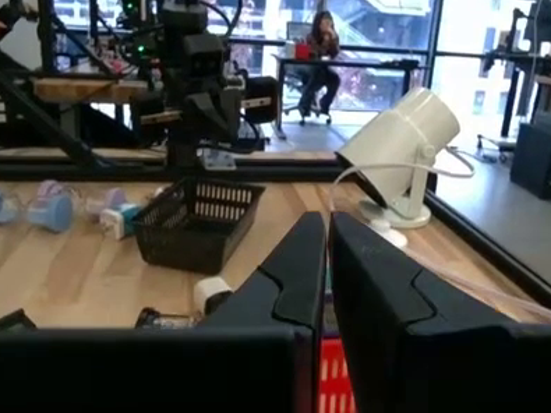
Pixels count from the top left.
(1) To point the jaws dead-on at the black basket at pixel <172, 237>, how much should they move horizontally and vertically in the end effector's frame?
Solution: 0.134 m left, 0.186 m down.
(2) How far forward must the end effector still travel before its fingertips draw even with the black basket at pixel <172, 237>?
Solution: 0.310 m.
